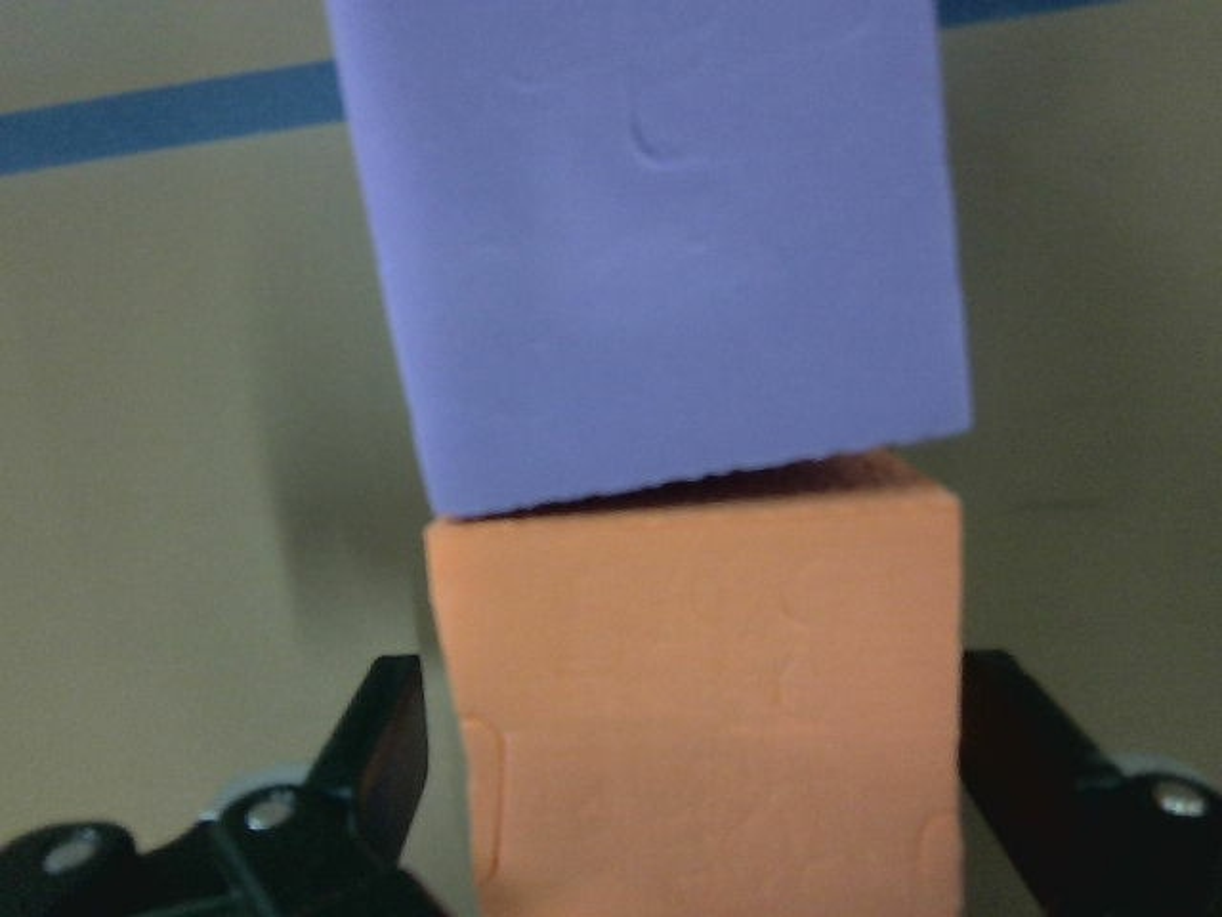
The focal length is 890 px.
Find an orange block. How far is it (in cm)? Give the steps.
Pixel: (709, 707)
Edges: (455, 700), (957, 700)
Apparent span = 957 - 455 = 502 px
Actual span: about 5.7 cm
Depth = focal length * actual span / apparent span = 890 * 5.7 / 502 = 10.1 cm
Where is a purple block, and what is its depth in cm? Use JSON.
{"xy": [659, 230], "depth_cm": 9.0}
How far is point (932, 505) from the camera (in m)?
0.10
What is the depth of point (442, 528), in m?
0.10
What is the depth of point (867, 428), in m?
0.09
